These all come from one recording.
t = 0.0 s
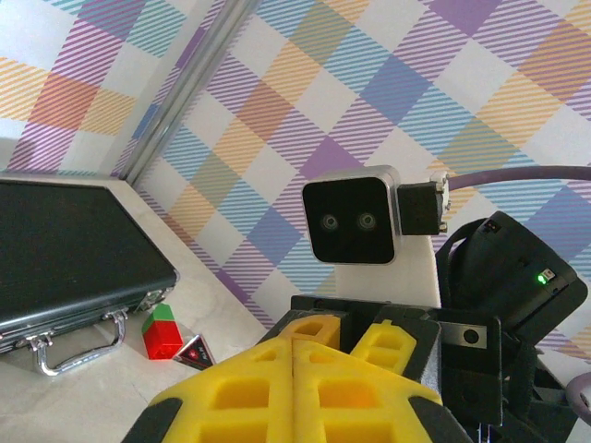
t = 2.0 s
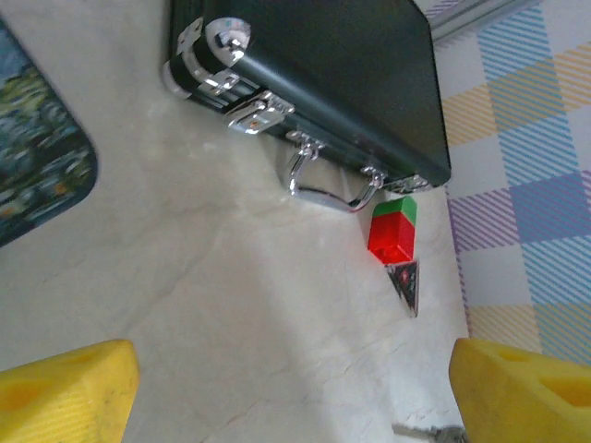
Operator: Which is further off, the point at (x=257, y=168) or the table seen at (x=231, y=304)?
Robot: the point at (x=257, y=168)
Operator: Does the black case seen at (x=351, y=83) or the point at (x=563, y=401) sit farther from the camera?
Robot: the black case seen at (x=351, y=83)
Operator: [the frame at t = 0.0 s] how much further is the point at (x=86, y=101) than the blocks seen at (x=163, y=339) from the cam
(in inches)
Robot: 6 inches
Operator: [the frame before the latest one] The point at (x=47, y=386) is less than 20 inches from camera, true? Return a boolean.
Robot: true
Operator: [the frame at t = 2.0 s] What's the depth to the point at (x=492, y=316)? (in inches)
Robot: 22 inches
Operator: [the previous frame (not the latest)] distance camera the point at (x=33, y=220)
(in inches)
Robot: 16 inches
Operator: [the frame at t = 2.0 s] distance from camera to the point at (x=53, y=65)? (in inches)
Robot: 7 inches
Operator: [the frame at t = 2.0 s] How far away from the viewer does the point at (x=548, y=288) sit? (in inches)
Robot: 20 inches
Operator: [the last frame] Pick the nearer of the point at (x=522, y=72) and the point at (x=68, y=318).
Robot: the point at (x=68, y=318)
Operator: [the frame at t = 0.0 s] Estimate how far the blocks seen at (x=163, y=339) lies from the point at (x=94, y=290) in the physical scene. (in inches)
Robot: 4 inches
